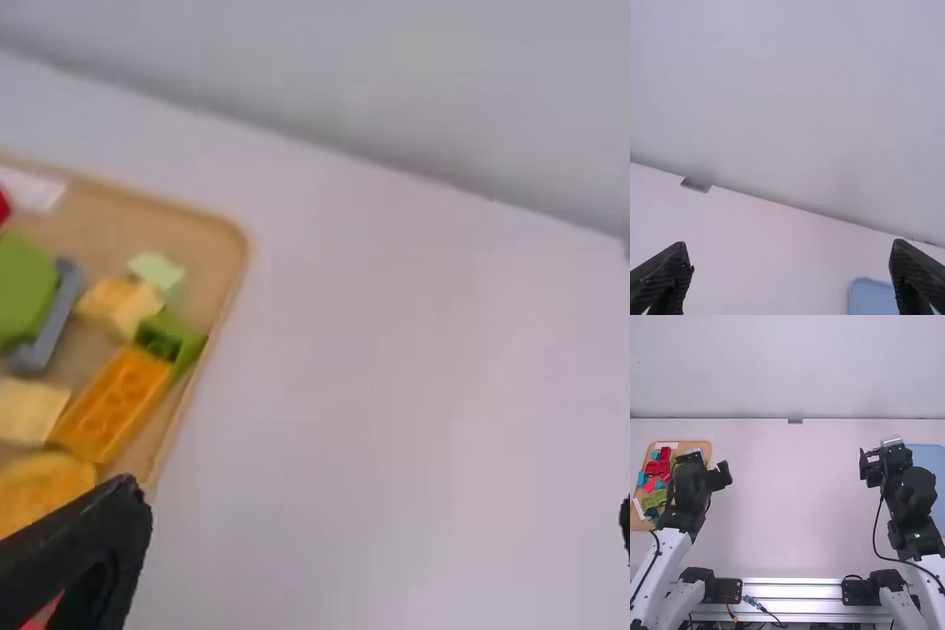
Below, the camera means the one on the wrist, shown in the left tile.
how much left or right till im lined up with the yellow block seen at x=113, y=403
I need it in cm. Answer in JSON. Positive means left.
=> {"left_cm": 15.0}
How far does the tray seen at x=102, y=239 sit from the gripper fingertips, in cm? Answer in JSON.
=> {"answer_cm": 34.7}
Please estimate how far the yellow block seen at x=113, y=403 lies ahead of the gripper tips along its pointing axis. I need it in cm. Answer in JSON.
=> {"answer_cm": 16.6}
